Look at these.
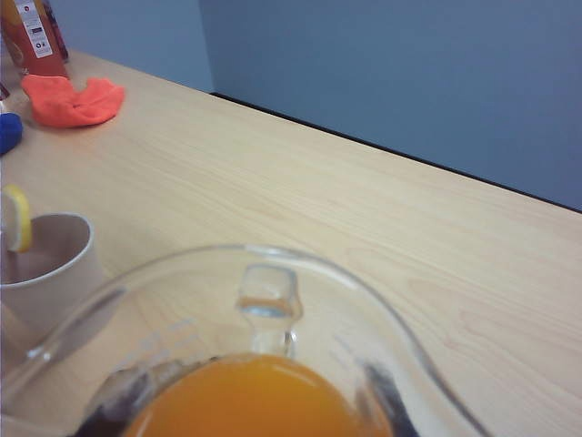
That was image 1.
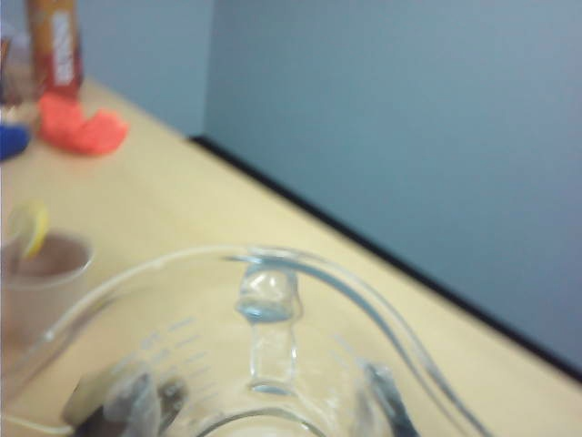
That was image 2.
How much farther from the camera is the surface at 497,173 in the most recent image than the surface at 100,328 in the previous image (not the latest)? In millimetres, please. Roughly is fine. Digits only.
1139
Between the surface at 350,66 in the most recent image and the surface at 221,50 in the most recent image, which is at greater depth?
surface at 221,50 in the most recent image
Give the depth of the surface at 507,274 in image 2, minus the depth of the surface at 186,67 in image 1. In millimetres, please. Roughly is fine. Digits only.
-778
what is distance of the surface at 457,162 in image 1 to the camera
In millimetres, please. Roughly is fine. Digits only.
1687
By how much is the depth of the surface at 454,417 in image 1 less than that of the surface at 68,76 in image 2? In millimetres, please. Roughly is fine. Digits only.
552
